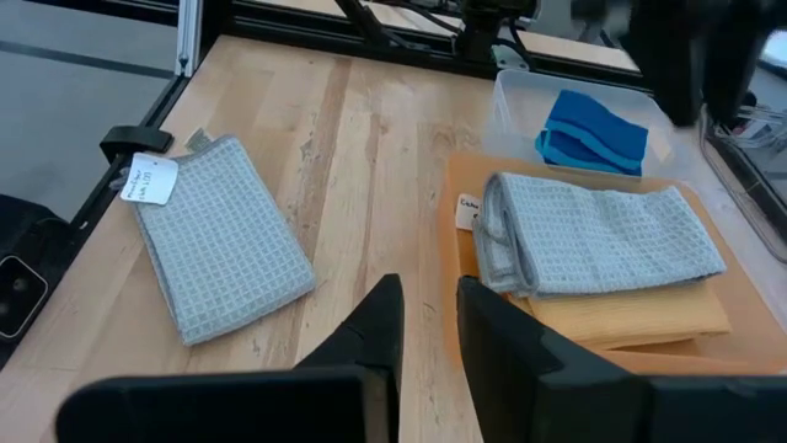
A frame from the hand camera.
<question>If the grey folded cloth seen at (604, 234) were knocked straight sideways toward the closer of the photo's left and right edges, which edge would it head for, right or left? Format: JSON</question>
<answer>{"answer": "right"}</answer>
<question>Is a leftward sweep from the image centre the one that risks meeting the orange folded cloth seen at (640, 313)? Format: JSON</question>
<answer>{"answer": "no"}</answer>
